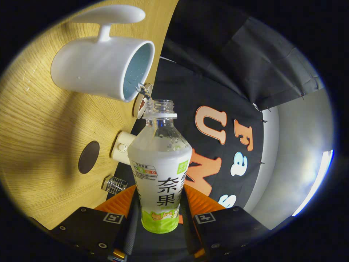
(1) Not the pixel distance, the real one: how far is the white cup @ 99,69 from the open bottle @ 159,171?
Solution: 3 inches
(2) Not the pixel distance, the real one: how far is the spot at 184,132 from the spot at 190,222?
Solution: 26 inches
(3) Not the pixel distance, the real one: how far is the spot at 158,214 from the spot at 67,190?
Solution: 7 inches
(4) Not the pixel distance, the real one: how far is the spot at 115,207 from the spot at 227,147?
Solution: 34 inches
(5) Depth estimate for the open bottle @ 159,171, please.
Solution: 3 inches
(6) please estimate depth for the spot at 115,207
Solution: 3 inches
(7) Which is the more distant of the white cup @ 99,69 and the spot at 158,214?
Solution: the spot at 158,214
